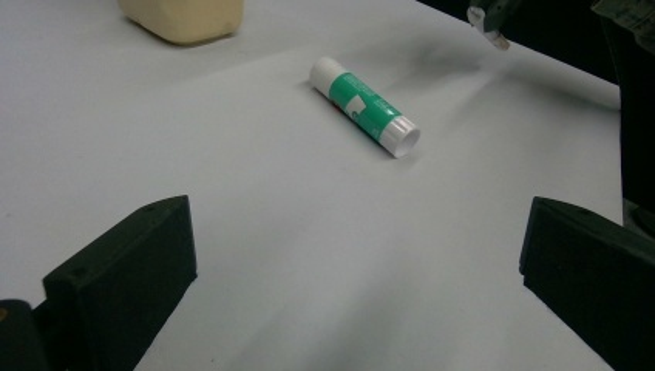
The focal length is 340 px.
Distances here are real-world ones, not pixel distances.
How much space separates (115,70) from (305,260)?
0.631 feet

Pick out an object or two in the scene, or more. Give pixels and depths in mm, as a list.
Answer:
- glue stick (366,105): 231 mm

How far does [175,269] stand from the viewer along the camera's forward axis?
2.95 inches

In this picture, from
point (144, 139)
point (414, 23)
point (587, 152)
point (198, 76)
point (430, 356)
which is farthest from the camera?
point (414, 23)

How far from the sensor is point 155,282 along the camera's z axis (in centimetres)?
6.8

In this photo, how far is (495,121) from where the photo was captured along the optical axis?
0.310 m

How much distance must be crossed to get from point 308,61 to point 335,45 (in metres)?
0.056

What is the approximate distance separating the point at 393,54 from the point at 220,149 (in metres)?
0.244

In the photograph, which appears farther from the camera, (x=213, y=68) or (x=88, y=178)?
(x=213, y=68)

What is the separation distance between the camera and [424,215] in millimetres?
201

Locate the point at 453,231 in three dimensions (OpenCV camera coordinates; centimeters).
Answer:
(7.4, 2.7, 19.8)

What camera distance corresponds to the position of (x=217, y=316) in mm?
133

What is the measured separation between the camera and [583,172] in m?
0.282

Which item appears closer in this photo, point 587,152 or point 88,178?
point 88,178

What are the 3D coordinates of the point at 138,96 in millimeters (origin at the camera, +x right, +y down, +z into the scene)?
(-123, -58, 216)

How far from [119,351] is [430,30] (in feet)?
1.628

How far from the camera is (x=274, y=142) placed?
21.5 cm

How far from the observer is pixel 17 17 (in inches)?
9.77
